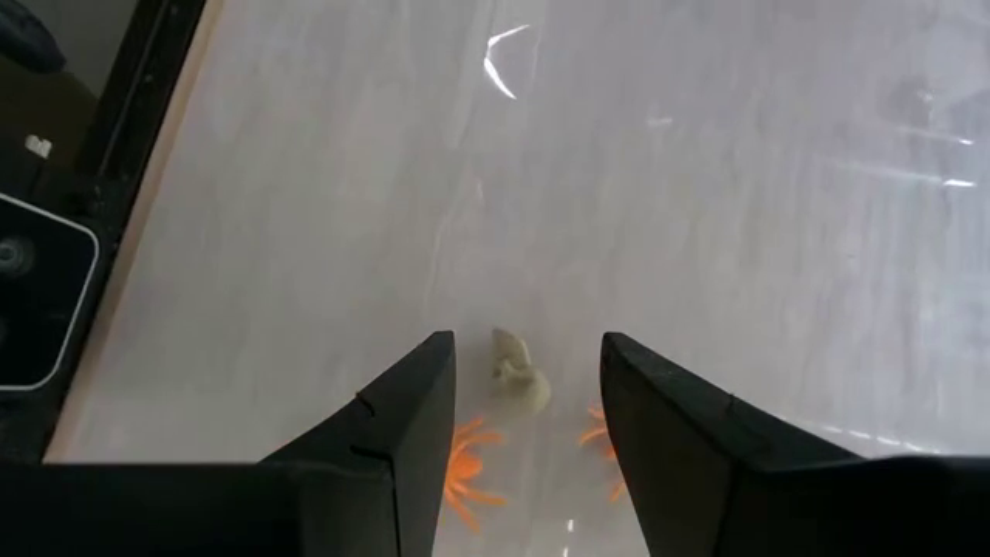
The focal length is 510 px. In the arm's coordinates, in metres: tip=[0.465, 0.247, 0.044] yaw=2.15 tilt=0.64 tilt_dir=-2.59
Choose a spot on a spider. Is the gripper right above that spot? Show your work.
Spider: at (466, 463)
Where the gripper would land: (525, 377)
Offset right in the picture: about -0.017 m
Offset up in the picture: about -0.024 m
Picture right, in the arm's axes = (cos(yaw), sin(yaw)) = (cos(2.15), sin(2.15)) = (-0.547, 0.837)
Picture up, in the arm's axes = (-sin(yaw), cos(yaw)) = (-0.837, -0.547)
Move = offset right * picture right + offset up * picture up = -0.017 * (-0.547, 0.837) + (-0.024) * (-0.837, -0.547) = (0.029, -0.001) m
New position = tip + move = (0.465, 0.247) + (0.029, -0.001) = (0.494, 0.246) m
Distance to move = sqrt(0.029^2 + (-0.001)^2) = 0.029 m
Lined up (within 0.02 m)? 0.029 >= 0.02, so no
